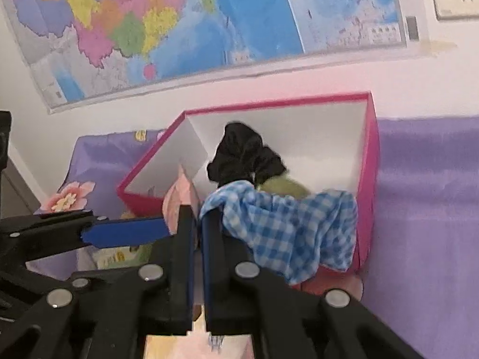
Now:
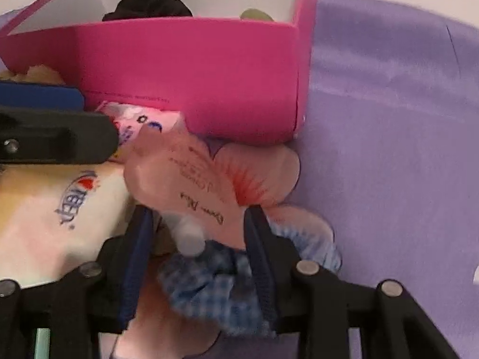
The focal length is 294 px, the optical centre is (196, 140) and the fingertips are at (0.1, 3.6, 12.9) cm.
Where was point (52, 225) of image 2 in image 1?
[205, 350]
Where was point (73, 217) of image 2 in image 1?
[219, 346]
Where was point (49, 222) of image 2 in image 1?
[203, 348]
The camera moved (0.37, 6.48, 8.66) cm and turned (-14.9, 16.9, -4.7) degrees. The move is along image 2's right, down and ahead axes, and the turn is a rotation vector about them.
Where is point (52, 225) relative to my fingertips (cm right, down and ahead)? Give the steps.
Match in image 1: (205, 350)
Lens distortion: too large to triangulate
Depth by eye ≈ 11.3 cm
Right of the camera ≈ -6.3 cm
Down from the camera ≈ 3.7 cm
Offset = (right, down, depth) - fingertips = (-6.3, 3.7, 11.3) - (0.1, 3.6, 12.9) = (-6.4, 0.1, -1.6) cm
Is that point where the fingertips would close? no
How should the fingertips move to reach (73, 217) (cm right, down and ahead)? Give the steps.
Match in image 1: (219, 346)
Lens distortion: too large to triangulate
Depth by eye ≈ 11.6 cm
Right of the camera ≈ -5.4 cm
Down from the camera ≈ 3.3 cm
Offset = (right, down, depth) - fingertips = (-5.4, 3.3, 11.6) - (0.1, 3.6, 12.9) = (-5.5, -0.3, -1.3) cm
Is that point where the fingertips would close? no
